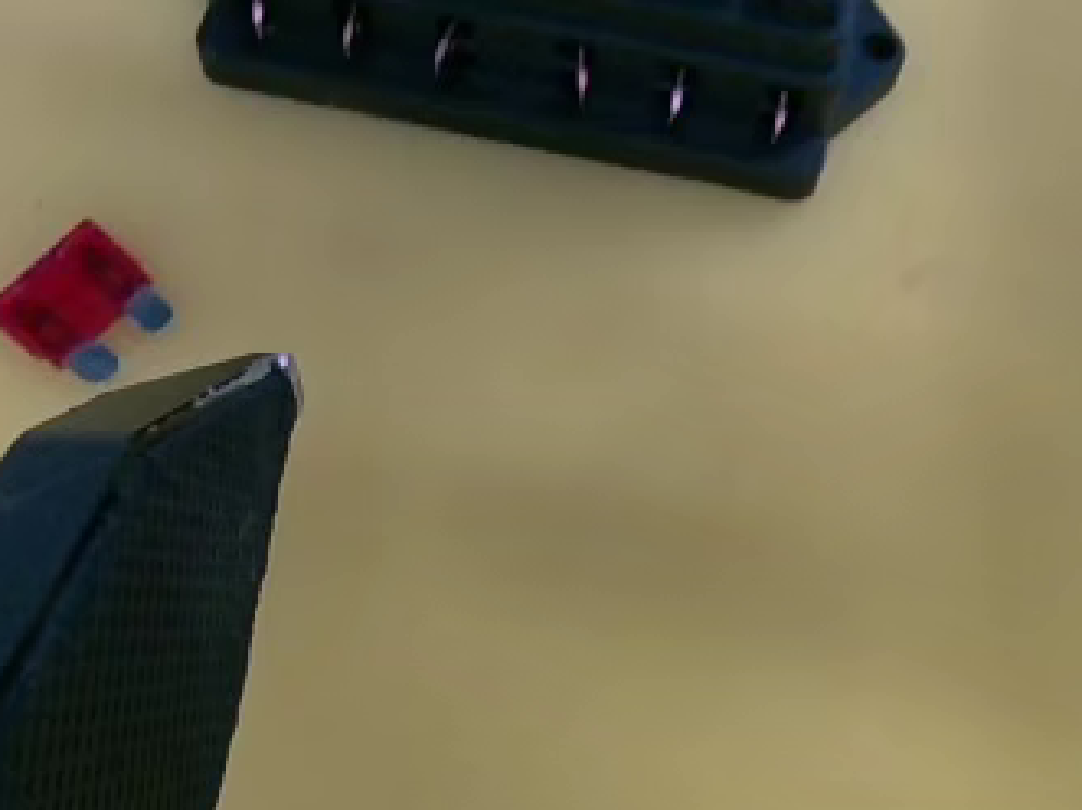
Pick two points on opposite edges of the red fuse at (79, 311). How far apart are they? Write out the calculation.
Physical span ≈ 1.8 cm
Endpoints: (33, 354), (135, 262)
Span in pixels = √((135 − 33)² + (354 − 262)²) = 137 px
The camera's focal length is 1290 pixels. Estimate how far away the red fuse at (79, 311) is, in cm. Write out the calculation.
Distance = focal length × physical span / span in pixels = 1290 × 1.8 / 137 = 16.9 cm
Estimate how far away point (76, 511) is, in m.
0.068
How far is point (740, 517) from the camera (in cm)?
16.5
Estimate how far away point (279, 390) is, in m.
0.100
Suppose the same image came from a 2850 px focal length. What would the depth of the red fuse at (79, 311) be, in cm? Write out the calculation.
Distance = focal length × physical span / span in pixels = 2850 × 1.8 / 137 = 37.4 cm
